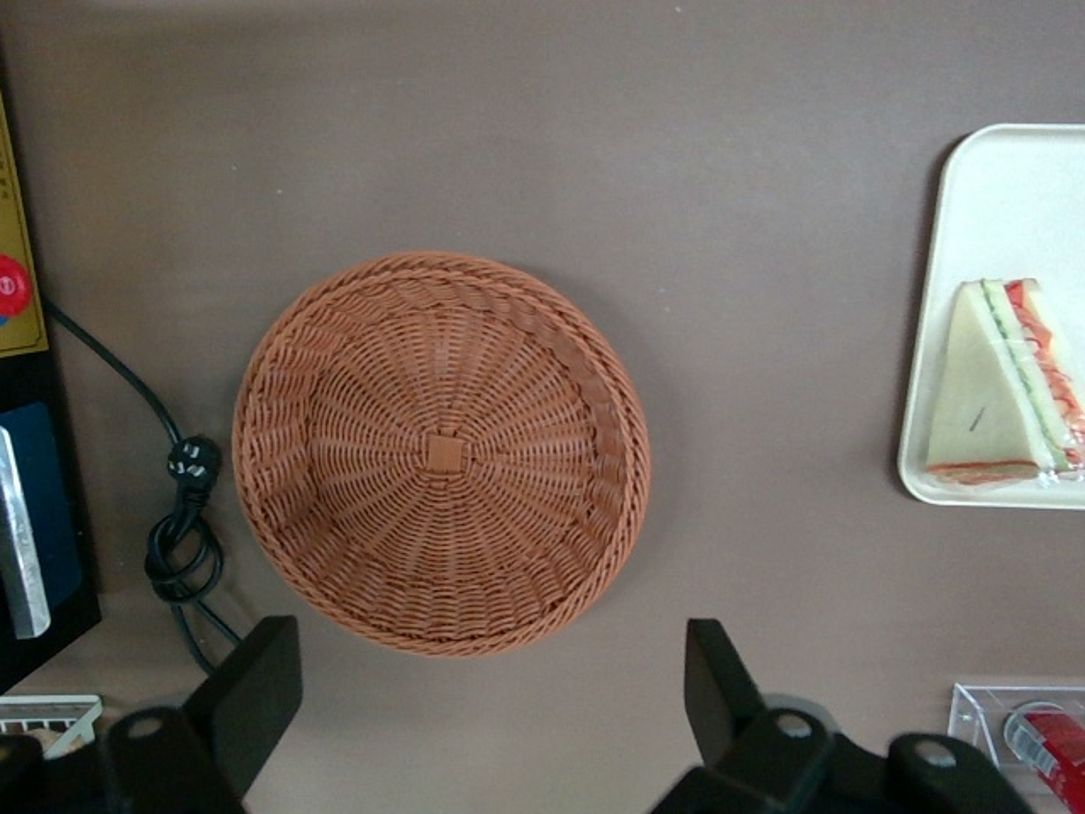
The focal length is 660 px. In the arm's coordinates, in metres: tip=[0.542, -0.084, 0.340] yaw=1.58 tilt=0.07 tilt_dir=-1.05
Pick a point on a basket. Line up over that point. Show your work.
Basket: at (441, 453)
Going straight down, the gripper lands at: (555, 398)
Error right in the picture ~ -0.085 m
Error up in the picture ~ -0.041 m
Picture right, in the arm's axes = (cos(yaw), sin(yaw)) = (cos(1.58), sin(1.58)) = (-0.009, 1.000)
Picture up, in the arm's axes = (-sin(yaw), cos(yaw)) = (-1.000, -0.009)
Move = error right * picture right + error up * picture up = -0.085 * (-0.009, 1.000) + (-0.041) * (-1.000, -0.009) = (0.042, -0.085) m
Target = tip + move = (0.542, -0.084) + (0.042, -0.085) = (0.584, -0.169) m
Distance to move = sqrt(0.042**2 + (-0.085)**2) = 0.095 m
Already lined up (within 0.02 m)? 0.095 >= 0.02, so no
